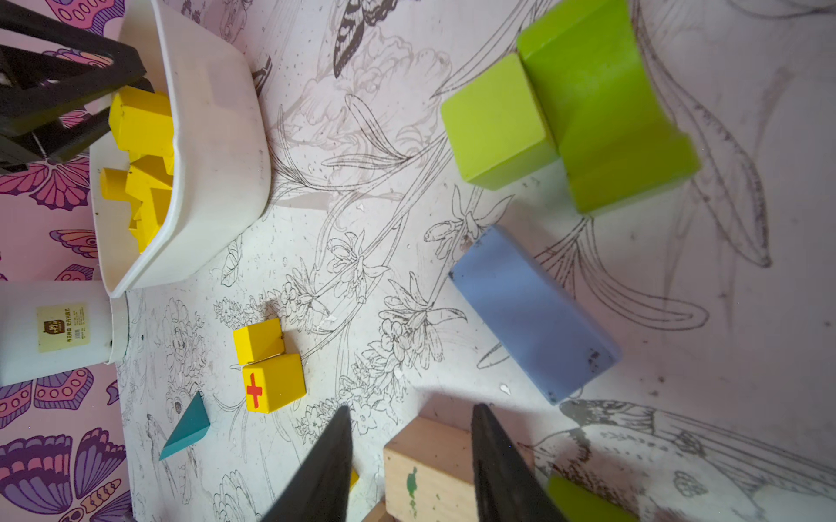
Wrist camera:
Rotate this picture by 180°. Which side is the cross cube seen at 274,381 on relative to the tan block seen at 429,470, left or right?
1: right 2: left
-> 1
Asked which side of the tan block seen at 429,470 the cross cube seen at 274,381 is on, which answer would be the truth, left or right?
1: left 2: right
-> 1
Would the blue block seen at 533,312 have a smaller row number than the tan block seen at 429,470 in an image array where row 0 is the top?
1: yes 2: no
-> 1
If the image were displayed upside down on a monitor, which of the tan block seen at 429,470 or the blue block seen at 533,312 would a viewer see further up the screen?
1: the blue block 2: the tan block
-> 2
